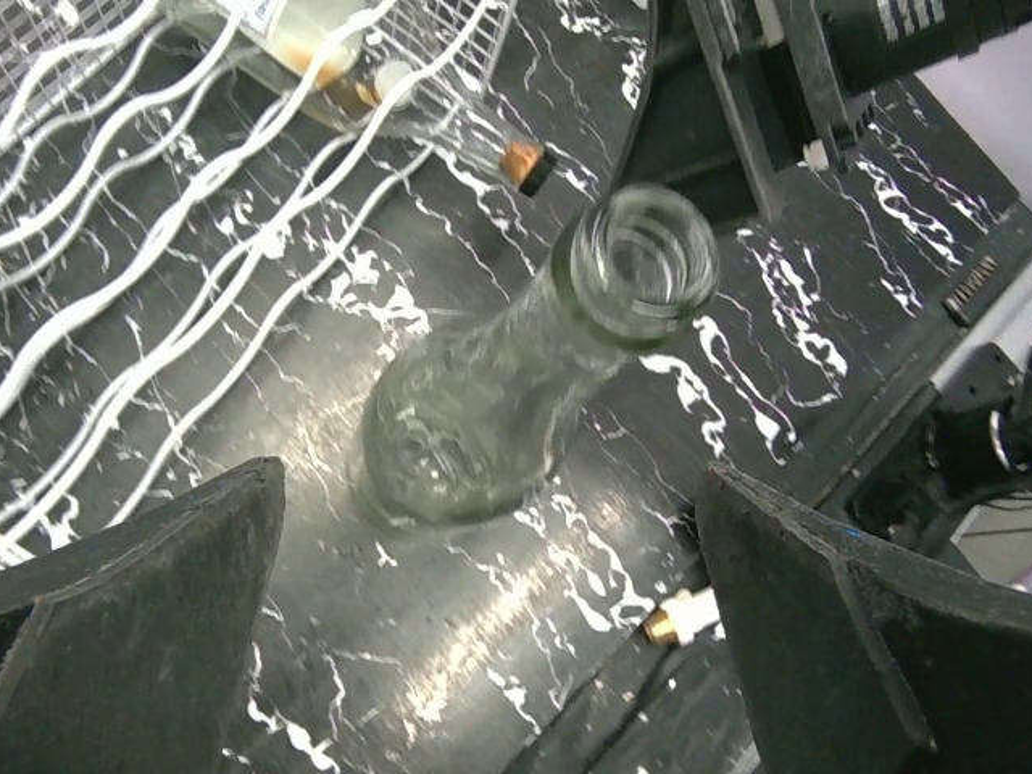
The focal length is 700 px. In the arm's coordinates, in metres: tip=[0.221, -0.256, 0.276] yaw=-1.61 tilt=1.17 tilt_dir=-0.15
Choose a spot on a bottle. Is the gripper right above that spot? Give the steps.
Bottle: at (589, 323)
Where the gripper would land: (372, 549)
Gap right in the image ≈ 0.012 m
Gap up in the image ≈ 0.024 m
Image right, in the arm's axes = (cos(yaw), sin(yaw)) = (cos(-1.61), sin(-1.61)) = (-0.039, -0.999)
Image up, in the arm's axes = (-sin(yaw), cos(yaw)) = (0.999, -0.039)
Move = gap right × image right + gap up × image up = 0.012 × (-0.039, -0.999) + 0.024 × (0.999, -0.039) = (0.024, -0.013) m
Goal = tip + move = (0.221, -0.256) + (0.024, -0.013) = (0.245, -0.269) m
Length of the move = √(0.024² + (-0.013)²) = 0.027 m
Lined up (within 0.02 m)? 0.027 ≥ 0.02, so no
